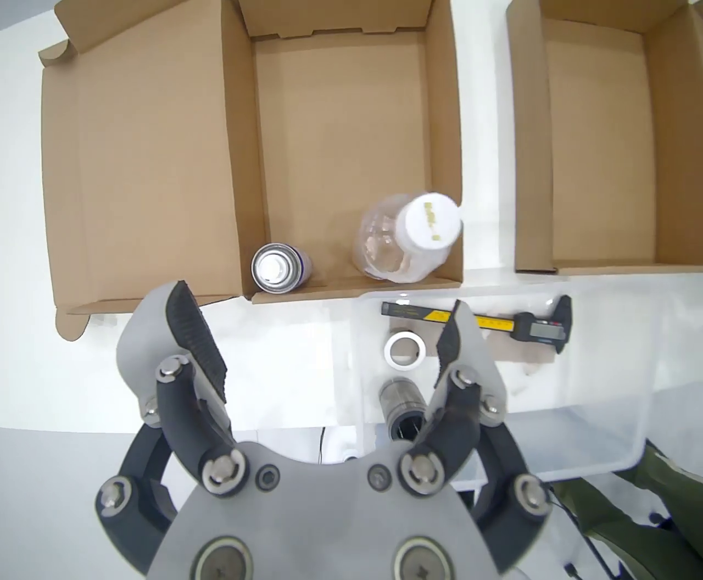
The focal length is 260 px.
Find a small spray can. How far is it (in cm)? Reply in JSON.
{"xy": [277, 267], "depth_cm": 21.9}
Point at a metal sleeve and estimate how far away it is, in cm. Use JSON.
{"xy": [403, 402], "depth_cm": 27.9}
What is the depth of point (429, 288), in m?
0.236
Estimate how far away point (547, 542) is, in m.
1.138
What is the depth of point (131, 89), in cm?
26.1
